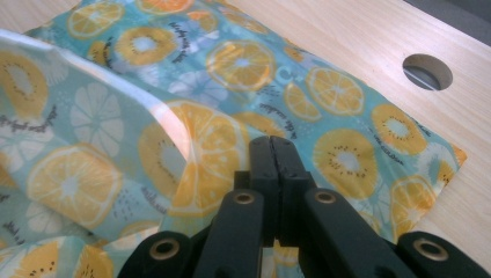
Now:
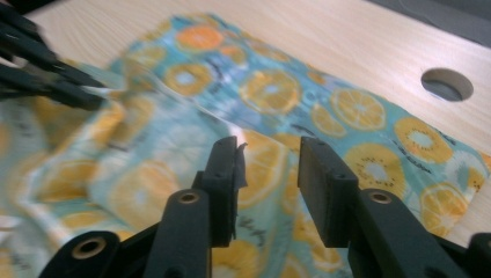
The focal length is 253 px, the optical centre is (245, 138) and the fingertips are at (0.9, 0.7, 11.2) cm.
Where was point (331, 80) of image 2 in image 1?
[309, 58]
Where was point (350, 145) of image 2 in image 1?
[323, 130]
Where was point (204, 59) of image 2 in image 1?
[168, 23]
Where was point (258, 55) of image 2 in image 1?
[232, 23]
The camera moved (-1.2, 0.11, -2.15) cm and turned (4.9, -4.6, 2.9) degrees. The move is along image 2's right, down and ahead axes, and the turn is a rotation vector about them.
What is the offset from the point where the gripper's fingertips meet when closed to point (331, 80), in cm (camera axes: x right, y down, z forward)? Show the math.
Match in image 1: (309, 58)
Lens distortion: small
Corrected for the turn = (309, 58) rotated by (-4.9, 4.6, -2.9) degrees = (326, 76)
Parallax in x = 326 - 331 = -5 px, too small to triangulate
Estimated depth ≈ 22.6 cm
Right of the camera = (x - centre x) · depth / focal length = (331 - 245) · 22.6 / 253 = 7.7 cm
Down from the camera = (y - centre y) · depth / focal length = (80 - 138) · 22.6 / 253 = -5.2 cm
Offset = (right, down, depth) - fingertips = (7.7, -5.2, 22.6) - (0.9, 0.7, 11.2) = (6.8, -5.9, 11.4) cm
Is that point where the fingertips would close? no
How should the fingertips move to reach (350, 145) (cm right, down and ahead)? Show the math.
Match in image 1: (323, 130)
Lens distortion: small
Corrected for the turn = (323, 130) rotated by (-4.9, 4.6, -2.9) degrees = (346, 147)
Parallax in x = 346 - 350 = -4 px, too small to triangulate
Estimated depth ≈ 19.0 cm
Right of the camera = (x - centre x) · depth / focal length = (350 - 245) · 19.0 / 253 = 7.9 cm
Down from the camera = (y - centre y) · depth / focal length = (145 - 138) · 19.0 / 253 = 0.5 cm
Offset = (right, down, depth) - fingertips = (7.9, 0.5, 19.0) - (0.9, 0.7, 11.2) = (7.0, -0.2, 7.8) cm
Is that point where the fingertips would close? no
